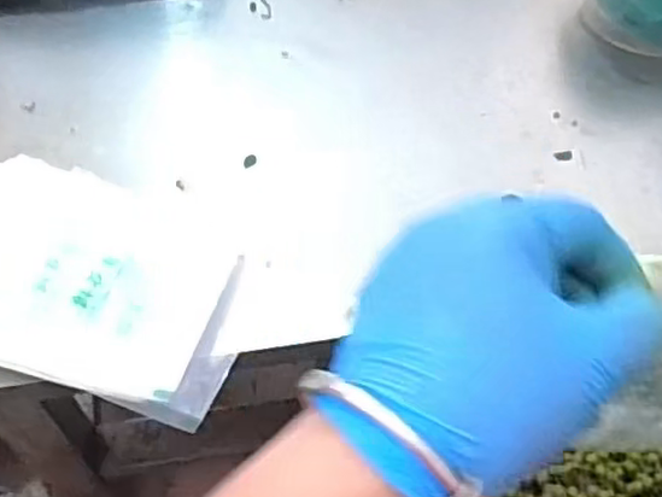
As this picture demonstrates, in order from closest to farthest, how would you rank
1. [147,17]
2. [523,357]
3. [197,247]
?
[523,357], [197,247], [147,17]

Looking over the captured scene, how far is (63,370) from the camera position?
0.384 metres

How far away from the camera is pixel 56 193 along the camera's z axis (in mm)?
431

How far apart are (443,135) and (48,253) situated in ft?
0.822

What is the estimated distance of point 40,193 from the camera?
1.410 ft

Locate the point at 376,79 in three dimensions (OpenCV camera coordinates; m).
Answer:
(0.031, -0.115, 0.527)

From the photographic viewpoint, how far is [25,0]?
527 mm

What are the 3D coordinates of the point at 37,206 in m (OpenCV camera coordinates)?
(-0.162, -0.023, 0.427)

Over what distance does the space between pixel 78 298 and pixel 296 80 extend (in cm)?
21.1

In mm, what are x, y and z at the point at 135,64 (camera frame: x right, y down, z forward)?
(-132, -124, 517)

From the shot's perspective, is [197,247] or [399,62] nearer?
[197,247]

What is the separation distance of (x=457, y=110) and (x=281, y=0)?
15.4cm

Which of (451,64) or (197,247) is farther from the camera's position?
(451,64)

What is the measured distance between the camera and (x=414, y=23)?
21.81 inches

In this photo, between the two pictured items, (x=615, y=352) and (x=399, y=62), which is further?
(x=399, y=62)

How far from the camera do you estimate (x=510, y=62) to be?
53.5 cm

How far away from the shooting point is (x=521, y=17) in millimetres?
556

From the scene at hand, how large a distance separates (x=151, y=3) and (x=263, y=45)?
0.293ft

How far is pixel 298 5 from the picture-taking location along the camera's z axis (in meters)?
0.556

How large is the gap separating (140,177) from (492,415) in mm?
300

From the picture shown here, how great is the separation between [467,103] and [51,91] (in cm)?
27.2

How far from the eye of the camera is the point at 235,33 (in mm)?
538

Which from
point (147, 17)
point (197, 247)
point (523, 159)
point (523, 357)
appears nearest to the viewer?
point (523, 357)
